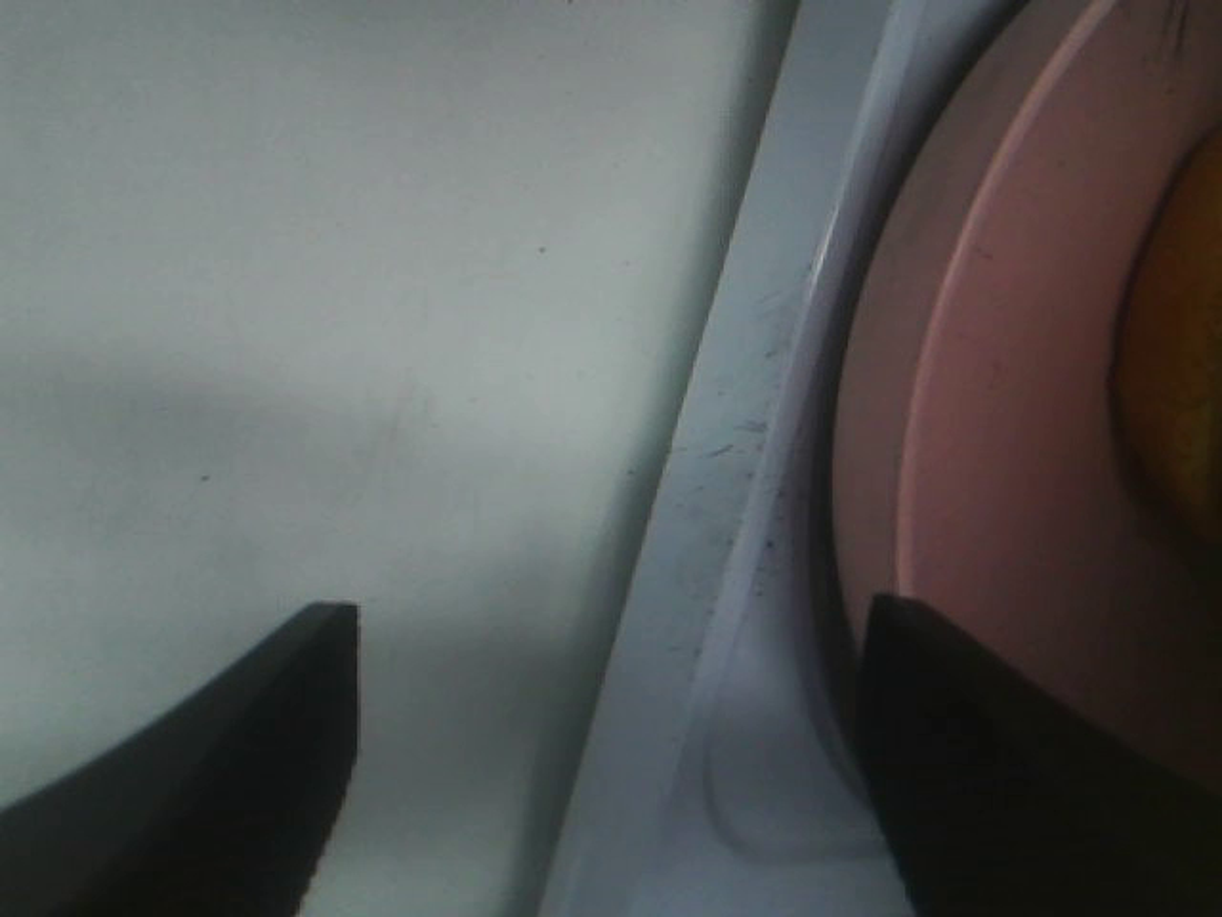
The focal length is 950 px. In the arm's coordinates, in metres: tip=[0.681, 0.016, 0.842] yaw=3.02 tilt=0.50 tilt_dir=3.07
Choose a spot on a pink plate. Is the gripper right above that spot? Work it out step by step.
Pink plate: at (986, 505)
Where the gripper would land: (395, 449)
Gap right in the image ≈ 0.118 m
Gap up in the image ≈ -0.018 m
Image right, in the arm's axes = (cos(yaw), sin(yaw)) = (cos(3.02), sin(3.02)) = (-0.993, 0.121)
Image up, in the arm's axes = (-sin(yaw), cos(yaw)) = (-0.121, -0.993)
Move = gap right × image right + gap up × image up = 0.118 × (-0.993, 0.121) + (-0.018) × (-0.121, -0.993) = (-0.115, 0.032) m
Target = tip + move = (0.681, 0.016) + (-0.115, 0.032) = (0.566, 0.048) m
Distance to move = √((-0.115)² + 0.032²) = 0.119 m
Lined up (within 0.02 m)? 0.119 ≥ 0.02, so no
